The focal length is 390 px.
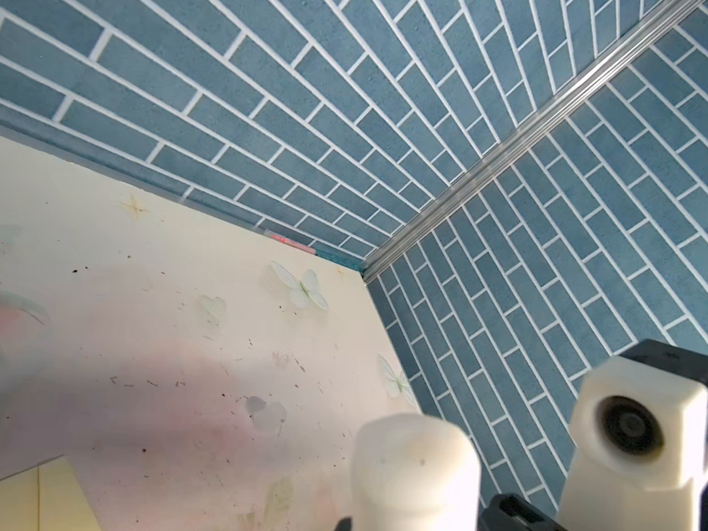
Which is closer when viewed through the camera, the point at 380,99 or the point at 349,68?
the point at 349,68

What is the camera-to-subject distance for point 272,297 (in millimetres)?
578

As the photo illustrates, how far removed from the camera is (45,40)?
1.388 ft

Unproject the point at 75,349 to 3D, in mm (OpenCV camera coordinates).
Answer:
(-227, 68, 351)

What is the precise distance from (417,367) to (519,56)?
55.8 cm

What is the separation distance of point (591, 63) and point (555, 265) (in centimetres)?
34.3

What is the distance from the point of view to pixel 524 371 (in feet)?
2.163

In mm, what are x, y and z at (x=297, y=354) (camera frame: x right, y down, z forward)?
(-75, 119, 543)

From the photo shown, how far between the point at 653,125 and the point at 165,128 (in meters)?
0.742

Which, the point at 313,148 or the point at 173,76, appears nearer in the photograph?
the point at 173,76

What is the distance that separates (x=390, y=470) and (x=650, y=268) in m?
0.705

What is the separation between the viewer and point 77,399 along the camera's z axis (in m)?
0.328

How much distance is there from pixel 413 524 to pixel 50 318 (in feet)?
1.282

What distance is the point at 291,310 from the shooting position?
594mm

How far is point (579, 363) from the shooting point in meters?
0.608

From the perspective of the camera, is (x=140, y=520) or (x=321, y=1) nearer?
(x=140, y=520)

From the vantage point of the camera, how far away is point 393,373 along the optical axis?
702 mm

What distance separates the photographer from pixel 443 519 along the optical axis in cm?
5.8

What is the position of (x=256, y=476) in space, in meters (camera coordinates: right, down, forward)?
(-0.096, 0.200, 0.387)

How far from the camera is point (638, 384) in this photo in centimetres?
10.7

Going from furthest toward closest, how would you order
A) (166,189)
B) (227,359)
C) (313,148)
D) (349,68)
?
(313,148), (166,189), (349,68), (227,359)

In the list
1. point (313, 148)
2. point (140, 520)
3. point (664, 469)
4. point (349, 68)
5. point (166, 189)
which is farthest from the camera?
point (313, 148)

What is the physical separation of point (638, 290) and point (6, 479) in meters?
0.765
